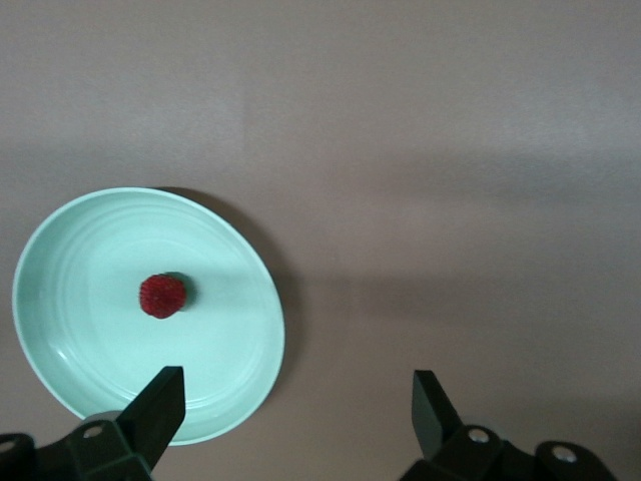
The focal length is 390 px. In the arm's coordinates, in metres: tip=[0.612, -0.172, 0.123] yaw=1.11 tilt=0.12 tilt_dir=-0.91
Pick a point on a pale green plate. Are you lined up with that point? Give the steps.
Pale green plate: pixel (59, 261)
Where the gripper would land: (318, 294)
Gap right in the picture ≈ -0.191 m
Gap up in the picture ≈ 0.029 m
Picture right, in the arm's axes = (cos(yaw), sin(yaw)) = (cos(1.11), sin(1.11)) = (0.445, 0.896)
Picture up, in the arm's axes = (-sin(yaw), cos(yaw)) = (-0.896, 0.445)
Move = gap right · picture right + gap up · picture up = -0.191 · (0.445, 0.896) + 0.029 · (-0.896, 0.445) = (-0.111, -0.158) m
Target = tip + move = (0.612, -0.172) + (-0.111, -0.158) = (0.501, -0.330) m
Distance to move = √((-0.111)² + (-0.158)²) = 0.193 m
Lined up (within 0.02 m)? 0.193 ≥ 0.02, so no
